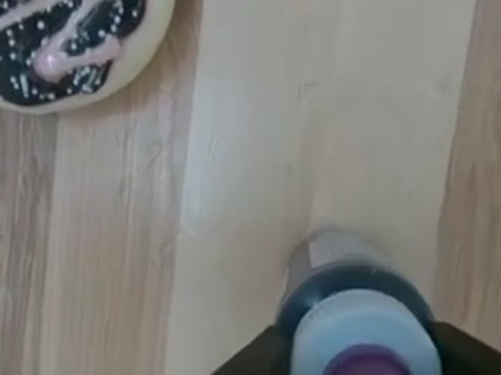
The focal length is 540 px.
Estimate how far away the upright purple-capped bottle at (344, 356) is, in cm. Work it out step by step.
Physical size ≈ 2.4 cm
Endpoints: (293, 365), (434, 343)
Apparent size = √((434 - 293)² + (365 - 343)²) = 143 px
Depth = focal length · physical size / apparent size = 540 · 2.4 / 143 = 9.1 cm
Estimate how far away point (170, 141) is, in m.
0.185
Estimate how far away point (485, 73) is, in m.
0.186
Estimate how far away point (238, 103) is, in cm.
18.5
